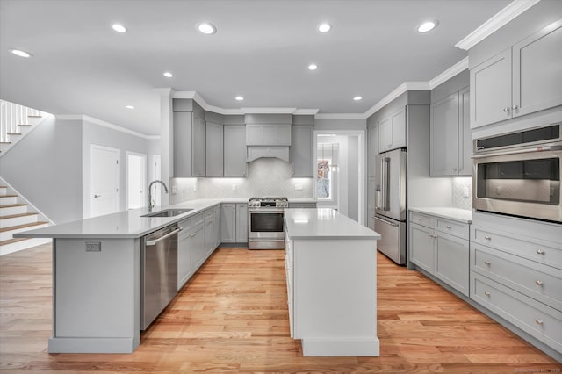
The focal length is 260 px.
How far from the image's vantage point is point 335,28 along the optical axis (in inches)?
96.4

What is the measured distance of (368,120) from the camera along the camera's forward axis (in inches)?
213

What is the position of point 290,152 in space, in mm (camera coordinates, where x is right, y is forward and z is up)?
(183, 5238, 688)

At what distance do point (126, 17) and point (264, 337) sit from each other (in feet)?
9.72

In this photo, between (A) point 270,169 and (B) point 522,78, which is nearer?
(B) point 522,78

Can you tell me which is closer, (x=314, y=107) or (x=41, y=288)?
(x=41, y=288)

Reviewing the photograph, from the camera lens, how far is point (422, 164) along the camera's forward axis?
150 inches

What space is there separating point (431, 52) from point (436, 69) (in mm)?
537

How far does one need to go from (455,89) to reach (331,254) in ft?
9.31

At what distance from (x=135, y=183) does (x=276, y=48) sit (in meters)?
6.89

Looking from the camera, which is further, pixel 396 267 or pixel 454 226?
pixel 396 267

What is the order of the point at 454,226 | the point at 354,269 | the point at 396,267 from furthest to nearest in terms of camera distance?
1. the point at 396,267
2. the point at 454,226
3. the point at 354,269

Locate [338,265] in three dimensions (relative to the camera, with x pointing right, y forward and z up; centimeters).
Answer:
(41, 188, -56)

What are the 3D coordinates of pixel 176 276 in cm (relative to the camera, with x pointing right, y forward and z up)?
(-110, 277, -93)

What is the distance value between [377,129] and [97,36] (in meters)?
4.28

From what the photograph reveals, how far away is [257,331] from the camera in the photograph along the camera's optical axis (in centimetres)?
221

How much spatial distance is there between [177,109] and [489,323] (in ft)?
15.6

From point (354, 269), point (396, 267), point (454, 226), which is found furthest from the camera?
point (396, 267)

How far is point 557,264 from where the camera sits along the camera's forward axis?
1.81 meters

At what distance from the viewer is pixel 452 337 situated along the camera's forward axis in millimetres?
2129

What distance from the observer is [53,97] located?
4414 millimetres

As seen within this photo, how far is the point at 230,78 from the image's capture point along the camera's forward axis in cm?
366

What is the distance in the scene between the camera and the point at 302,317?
1888mm
